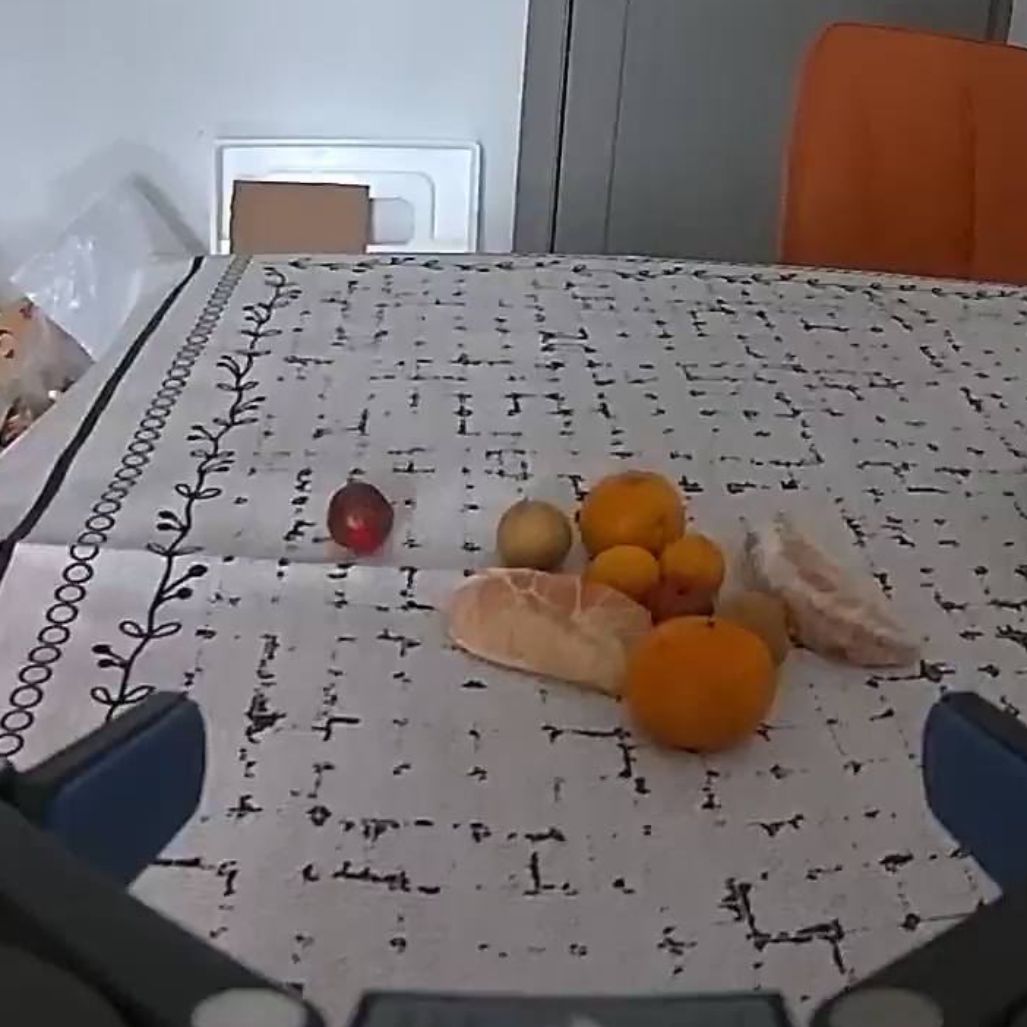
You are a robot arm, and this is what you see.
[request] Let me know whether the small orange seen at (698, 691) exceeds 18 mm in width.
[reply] yes
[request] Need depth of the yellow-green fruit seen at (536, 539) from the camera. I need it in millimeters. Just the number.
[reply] 383
